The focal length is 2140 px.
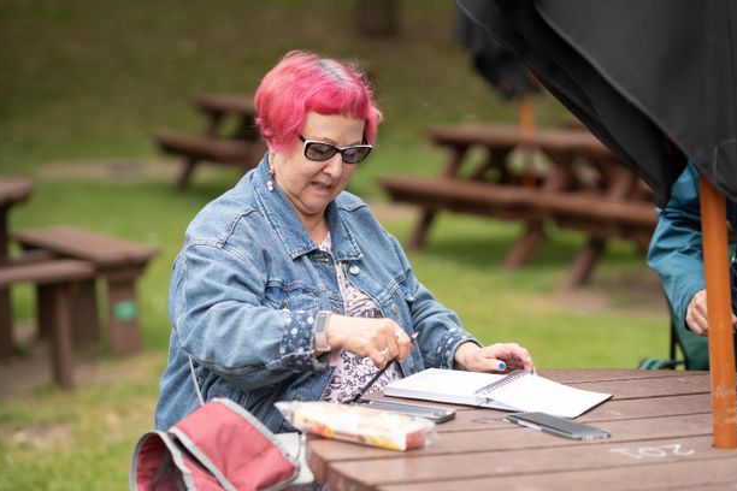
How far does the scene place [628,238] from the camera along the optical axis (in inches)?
570

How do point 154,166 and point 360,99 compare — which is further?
point 154,166

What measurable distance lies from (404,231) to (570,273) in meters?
3.97

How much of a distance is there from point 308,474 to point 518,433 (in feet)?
1.70

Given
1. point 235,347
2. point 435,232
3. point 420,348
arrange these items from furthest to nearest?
point 435,232 → point 420,348 → point 235,347

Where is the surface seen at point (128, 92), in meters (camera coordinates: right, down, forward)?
(-3.59, -2.29, 32.08)

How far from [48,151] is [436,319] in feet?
73.1

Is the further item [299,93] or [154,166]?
[154,166]

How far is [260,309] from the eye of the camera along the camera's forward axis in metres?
4.70

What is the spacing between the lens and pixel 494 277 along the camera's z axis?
1564 centimetres

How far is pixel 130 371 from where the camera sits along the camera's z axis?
456 inches

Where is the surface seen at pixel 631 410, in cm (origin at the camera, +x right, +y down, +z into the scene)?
(58, 36, 470)

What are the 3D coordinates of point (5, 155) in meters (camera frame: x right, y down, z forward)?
(-4.51, -1.11, 26.67)

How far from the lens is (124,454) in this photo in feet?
29.8

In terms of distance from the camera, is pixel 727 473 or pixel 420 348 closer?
pixel 727 473

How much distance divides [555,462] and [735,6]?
916 millimetres

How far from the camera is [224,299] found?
476 cm

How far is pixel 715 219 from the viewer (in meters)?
3.99

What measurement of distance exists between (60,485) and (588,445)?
4542mm

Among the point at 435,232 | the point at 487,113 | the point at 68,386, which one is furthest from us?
the point at 487,113

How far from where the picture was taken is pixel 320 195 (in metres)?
5.24

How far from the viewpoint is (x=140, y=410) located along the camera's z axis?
33.6 ft

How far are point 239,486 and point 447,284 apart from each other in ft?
35.9
